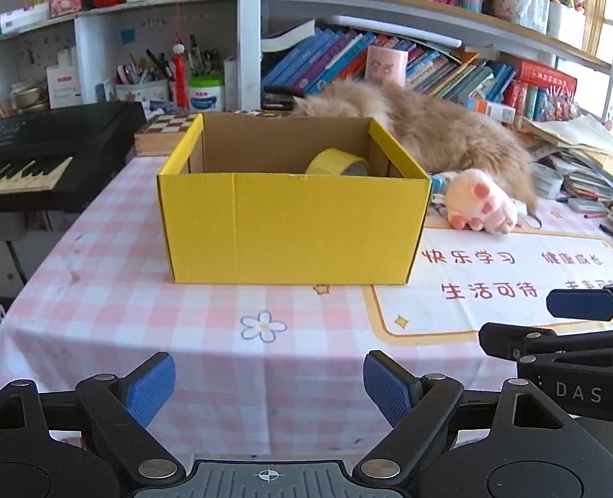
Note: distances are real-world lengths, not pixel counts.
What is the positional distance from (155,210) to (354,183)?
293 mm

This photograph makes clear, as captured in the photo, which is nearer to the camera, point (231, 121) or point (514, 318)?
point (514, 318)

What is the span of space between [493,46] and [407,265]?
82.6 cm

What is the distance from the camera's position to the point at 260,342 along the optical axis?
0.309 meters

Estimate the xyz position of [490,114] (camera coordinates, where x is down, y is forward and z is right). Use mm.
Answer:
(-323, 796, 445)

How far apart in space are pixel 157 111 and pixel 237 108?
207mm

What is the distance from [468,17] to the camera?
2.244ft

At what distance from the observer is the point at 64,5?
24.52 inches

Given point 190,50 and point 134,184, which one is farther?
point 190,50

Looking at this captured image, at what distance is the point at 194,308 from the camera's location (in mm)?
334

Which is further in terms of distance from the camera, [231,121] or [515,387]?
[231,121]

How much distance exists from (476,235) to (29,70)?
4.235ft

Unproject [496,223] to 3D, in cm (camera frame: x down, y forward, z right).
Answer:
(-3.7, 47.6, 26.2)

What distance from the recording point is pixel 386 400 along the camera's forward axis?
11.9 cm

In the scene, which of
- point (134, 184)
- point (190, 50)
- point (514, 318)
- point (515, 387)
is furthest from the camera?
point (190, 50)

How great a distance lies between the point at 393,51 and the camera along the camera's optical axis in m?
0.697

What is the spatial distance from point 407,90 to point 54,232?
1.020m

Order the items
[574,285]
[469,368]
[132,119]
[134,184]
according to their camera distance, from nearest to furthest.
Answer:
[469,368]
[574,285]
[134,184]
[132,119]

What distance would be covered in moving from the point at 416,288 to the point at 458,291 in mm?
50

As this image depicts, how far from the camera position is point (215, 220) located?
0.321 metres

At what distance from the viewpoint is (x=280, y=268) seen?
0.358 metres

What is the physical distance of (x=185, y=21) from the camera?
86.8cm

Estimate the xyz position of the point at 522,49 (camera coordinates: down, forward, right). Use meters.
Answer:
(-0.603, 0.895, 0.663)
